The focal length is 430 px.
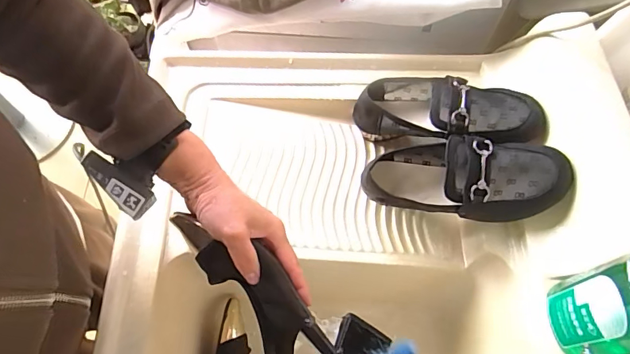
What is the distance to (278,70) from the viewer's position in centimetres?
61.6

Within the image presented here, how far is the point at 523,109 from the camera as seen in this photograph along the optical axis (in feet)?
1.732

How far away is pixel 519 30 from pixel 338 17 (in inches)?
10.30

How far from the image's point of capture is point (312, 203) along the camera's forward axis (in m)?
0.559

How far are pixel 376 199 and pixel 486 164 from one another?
133 mm

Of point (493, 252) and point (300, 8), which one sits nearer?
point (493, 252)

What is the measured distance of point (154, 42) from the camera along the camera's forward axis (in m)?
0.667

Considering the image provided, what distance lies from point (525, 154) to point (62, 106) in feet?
1.537

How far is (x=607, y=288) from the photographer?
36.9cm

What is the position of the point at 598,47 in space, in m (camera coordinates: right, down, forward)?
(0.335, -0.154, 0.509)

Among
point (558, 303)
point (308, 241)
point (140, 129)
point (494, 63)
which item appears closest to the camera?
point (140, 129)

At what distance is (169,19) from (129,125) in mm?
356

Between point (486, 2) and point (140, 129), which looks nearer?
point (140, 129)

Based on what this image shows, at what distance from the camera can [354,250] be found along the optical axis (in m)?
0.541

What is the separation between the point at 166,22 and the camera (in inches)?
25.81

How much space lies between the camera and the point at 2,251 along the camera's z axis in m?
0.211

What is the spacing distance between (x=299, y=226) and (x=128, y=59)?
276mm

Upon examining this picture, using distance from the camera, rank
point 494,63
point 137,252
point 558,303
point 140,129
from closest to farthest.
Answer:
point 140,129, point 558,303, point 137,252, point 494,63

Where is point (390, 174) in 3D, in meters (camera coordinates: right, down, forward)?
(0.096, -0.003, 0.549)

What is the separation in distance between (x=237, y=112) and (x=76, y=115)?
0.814 ft

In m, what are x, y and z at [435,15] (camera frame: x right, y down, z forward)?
(0.165, -0.221, 0.588)

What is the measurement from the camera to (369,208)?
558mm
